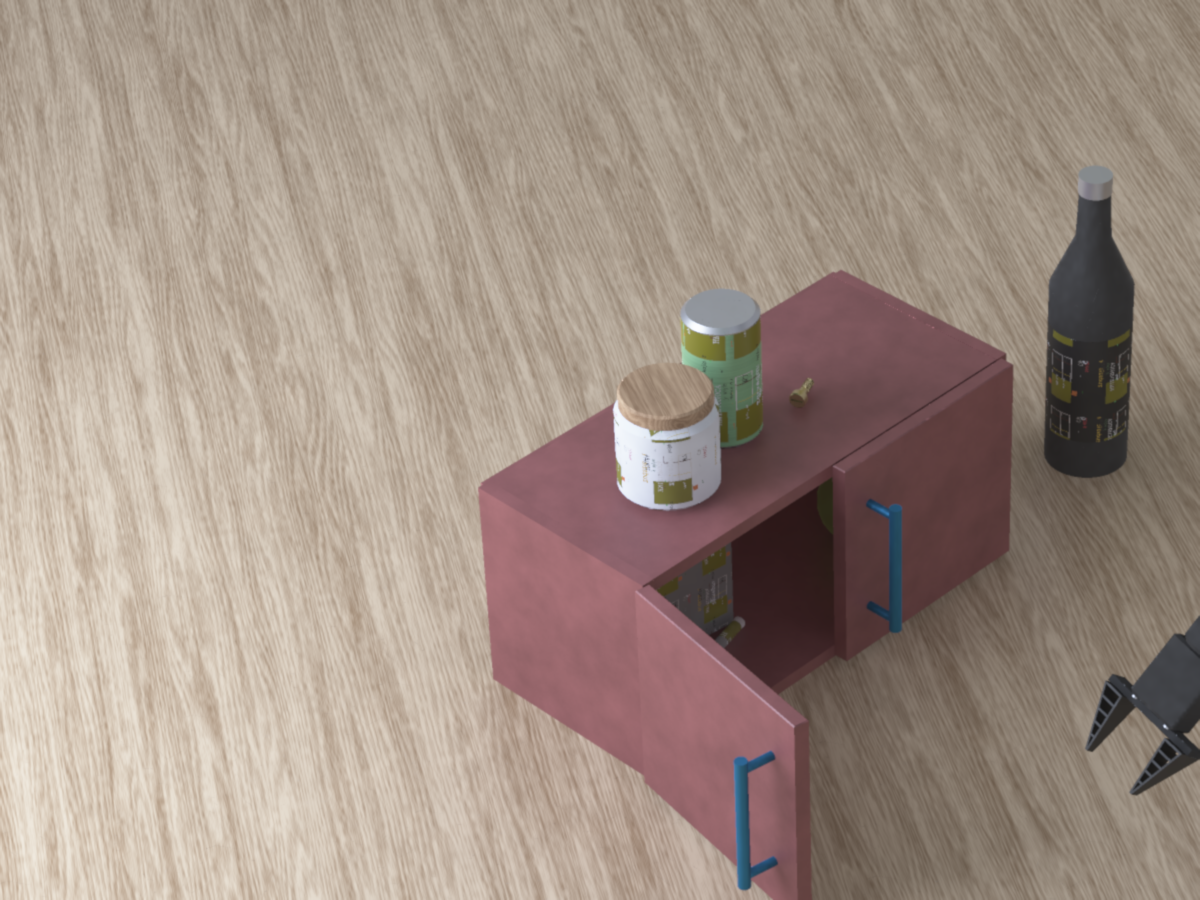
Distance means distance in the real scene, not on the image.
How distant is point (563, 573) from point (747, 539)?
1.065ft

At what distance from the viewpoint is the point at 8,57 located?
4.180 metres

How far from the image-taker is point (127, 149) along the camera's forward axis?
157.98 inches

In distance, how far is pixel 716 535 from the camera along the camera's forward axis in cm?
309.3

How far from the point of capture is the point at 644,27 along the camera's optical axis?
13.683 ft

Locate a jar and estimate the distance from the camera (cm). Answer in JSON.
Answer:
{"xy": [667, 437], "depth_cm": 307.3}

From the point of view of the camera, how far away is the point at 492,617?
323.5cm

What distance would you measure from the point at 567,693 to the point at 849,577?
0.845 ft

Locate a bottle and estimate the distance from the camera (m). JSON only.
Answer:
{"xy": [1089, 342], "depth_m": 3.386}

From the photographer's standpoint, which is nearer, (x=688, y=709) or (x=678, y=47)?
(x=688, y=709)

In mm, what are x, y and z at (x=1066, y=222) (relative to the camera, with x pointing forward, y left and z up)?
(3818, -466, 227)

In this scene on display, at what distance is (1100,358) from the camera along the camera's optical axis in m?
3.396

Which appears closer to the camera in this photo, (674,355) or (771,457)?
(771,457)

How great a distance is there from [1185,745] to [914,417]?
0.586 m

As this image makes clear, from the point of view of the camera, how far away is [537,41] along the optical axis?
415.6cm

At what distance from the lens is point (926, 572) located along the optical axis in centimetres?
330.6

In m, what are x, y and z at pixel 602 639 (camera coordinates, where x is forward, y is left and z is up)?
(3.122, -0.002, -0.155)

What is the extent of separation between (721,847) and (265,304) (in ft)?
3.051

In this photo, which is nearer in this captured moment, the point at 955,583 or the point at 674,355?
the point at 955,583
